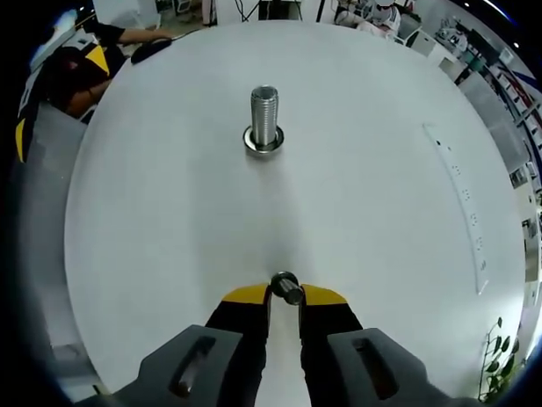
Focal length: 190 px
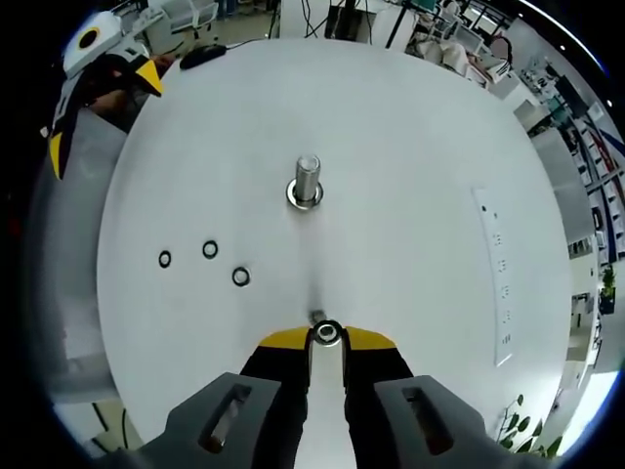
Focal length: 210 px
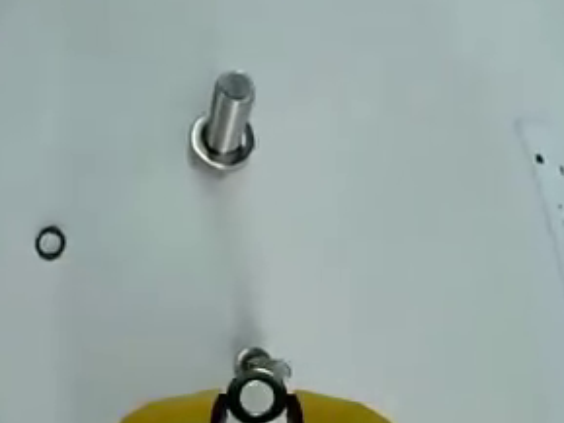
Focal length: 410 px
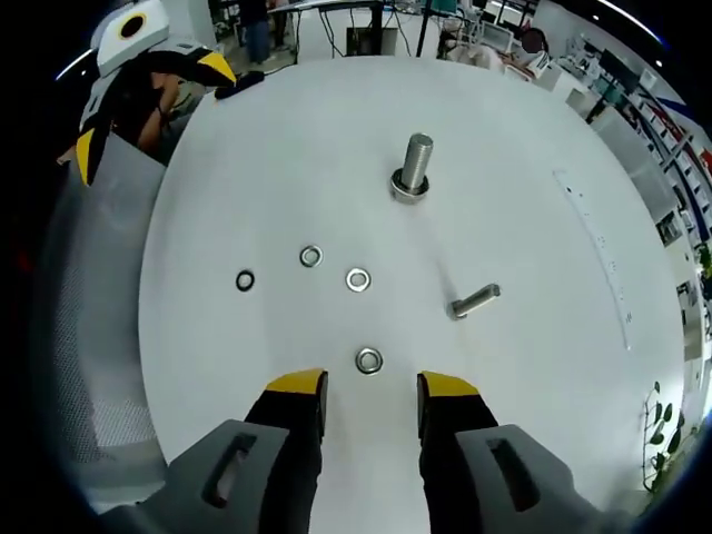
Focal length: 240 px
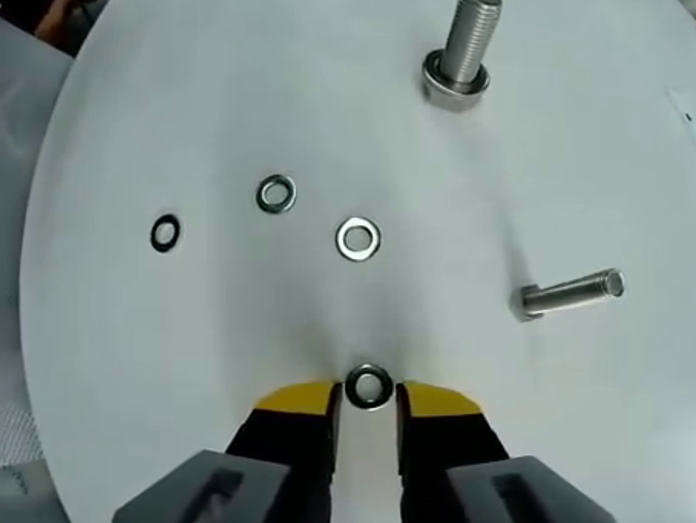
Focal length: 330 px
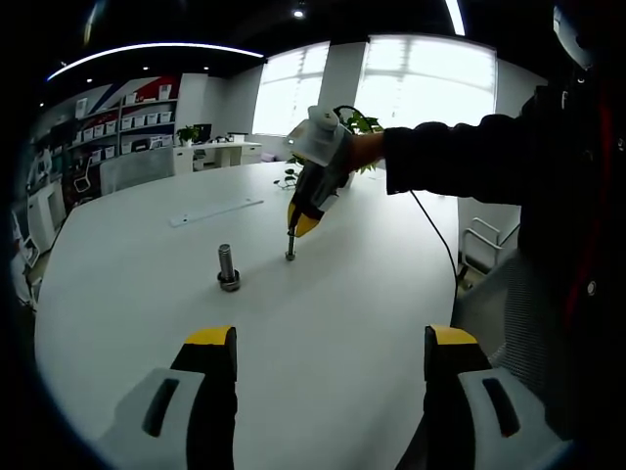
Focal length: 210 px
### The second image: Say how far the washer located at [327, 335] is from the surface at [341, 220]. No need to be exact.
0.12 metres

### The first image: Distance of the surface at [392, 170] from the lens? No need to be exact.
0.17 metres

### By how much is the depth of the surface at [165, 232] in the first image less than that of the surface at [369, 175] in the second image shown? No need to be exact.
0.09 metres

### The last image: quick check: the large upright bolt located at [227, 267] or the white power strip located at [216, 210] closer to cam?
the large upright bolt

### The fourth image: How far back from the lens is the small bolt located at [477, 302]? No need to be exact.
0.13 metres

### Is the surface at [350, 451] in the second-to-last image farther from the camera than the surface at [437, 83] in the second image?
nope

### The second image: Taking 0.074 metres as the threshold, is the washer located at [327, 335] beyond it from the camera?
yep

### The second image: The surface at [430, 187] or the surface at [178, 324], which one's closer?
the surface at [178, 324]

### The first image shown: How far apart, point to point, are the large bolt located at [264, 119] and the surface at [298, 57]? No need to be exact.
0.21 metres

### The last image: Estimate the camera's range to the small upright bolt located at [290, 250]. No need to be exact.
0.36 metres

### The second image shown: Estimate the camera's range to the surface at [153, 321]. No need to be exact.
0.16 metres

